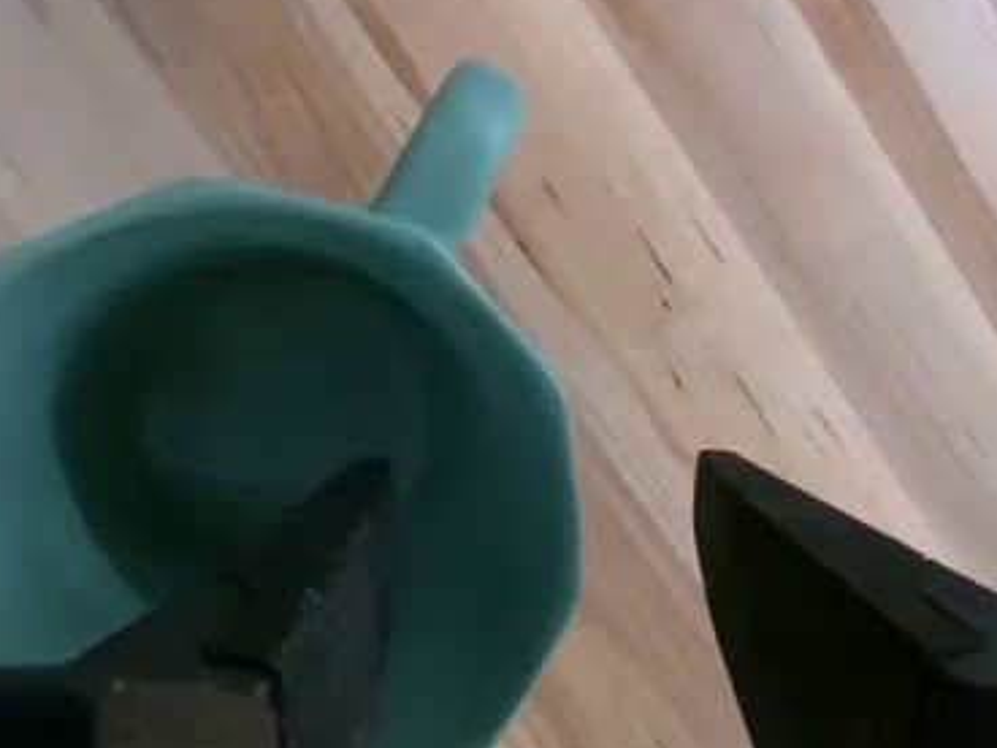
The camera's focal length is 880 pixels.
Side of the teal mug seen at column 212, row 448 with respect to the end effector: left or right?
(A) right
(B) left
B
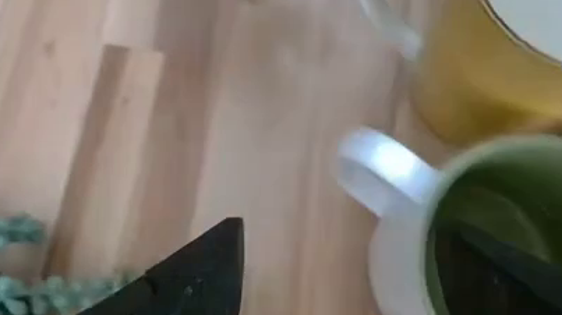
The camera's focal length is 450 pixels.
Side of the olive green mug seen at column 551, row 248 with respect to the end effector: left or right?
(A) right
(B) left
A
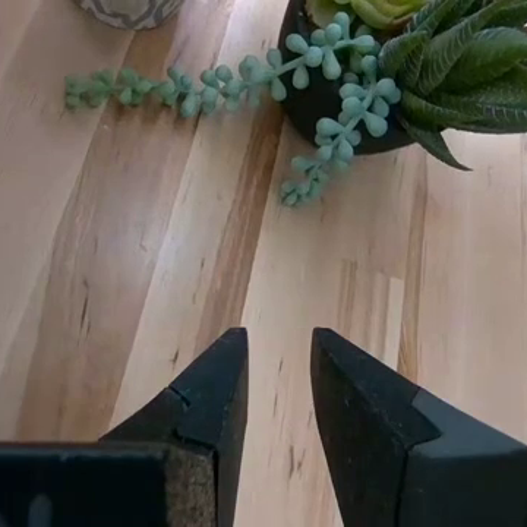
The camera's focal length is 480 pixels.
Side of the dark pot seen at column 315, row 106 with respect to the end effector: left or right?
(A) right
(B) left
A
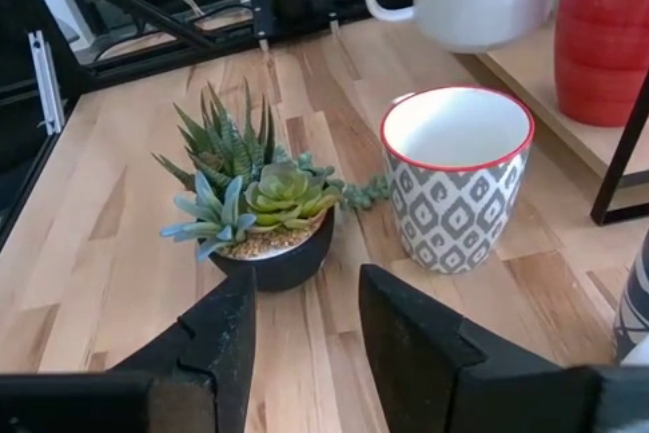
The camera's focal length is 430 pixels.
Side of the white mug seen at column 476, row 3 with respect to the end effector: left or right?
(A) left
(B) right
B
